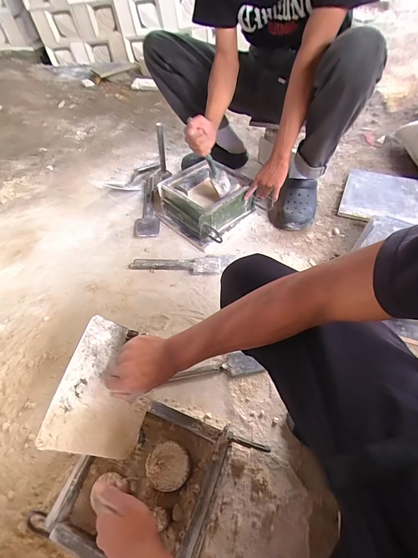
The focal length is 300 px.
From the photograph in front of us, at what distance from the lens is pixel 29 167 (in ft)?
4.416

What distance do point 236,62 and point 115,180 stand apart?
2.025 feet

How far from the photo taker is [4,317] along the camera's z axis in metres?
0.871

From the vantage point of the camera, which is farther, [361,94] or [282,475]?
[361,94]

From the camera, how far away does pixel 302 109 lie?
0.770 m

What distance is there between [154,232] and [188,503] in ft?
2.441

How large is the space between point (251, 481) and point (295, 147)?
101.6 centimetres

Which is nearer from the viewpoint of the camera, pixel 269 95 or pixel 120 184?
pixel 269 95

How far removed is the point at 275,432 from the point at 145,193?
0.901 meters

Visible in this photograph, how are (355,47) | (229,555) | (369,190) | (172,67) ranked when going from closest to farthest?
(229,555)
(355,47)
(172,67)
(369,190)

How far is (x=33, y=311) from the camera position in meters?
0.861

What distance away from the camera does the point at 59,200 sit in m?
1.160

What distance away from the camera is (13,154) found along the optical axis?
56.76 inches

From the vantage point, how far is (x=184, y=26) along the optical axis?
1663 mm

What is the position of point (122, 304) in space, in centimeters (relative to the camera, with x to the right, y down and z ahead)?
(-25.6, 7.5, 89.5)

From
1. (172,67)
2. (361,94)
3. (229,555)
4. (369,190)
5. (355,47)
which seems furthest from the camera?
(369,190)

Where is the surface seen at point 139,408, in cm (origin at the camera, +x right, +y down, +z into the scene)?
(-12.7, 23.5, 55.2)

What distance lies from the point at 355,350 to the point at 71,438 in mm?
446

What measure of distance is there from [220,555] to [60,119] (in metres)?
1.878

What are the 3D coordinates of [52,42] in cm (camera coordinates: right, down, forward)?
(-95.0, -143.7, 184.6)

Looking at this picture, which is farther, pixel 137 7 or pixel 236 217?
pixel 137 7

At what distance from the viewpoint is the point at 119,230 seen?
1.051 meters

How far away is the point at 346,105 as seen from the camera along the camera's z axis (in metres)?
0.741
